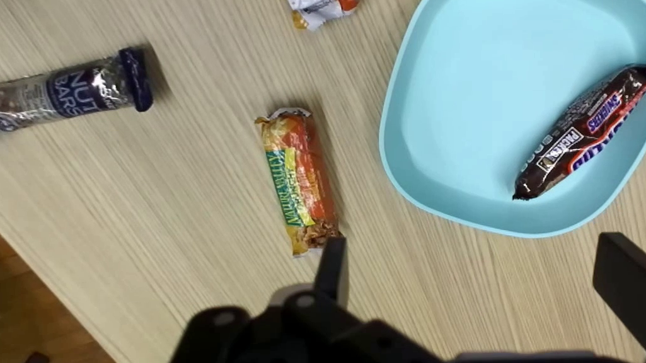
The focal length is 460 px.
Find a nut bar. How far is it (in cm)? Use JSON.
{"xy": [587, 125], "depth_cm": 32.3}
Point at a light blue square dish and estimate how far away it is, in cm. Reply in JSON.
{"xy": [514, 41], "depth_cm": 32.3}
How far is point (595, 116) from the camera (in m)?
0.320
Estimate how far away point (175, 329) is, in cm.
46.1
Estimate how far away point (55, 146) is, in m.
0.378
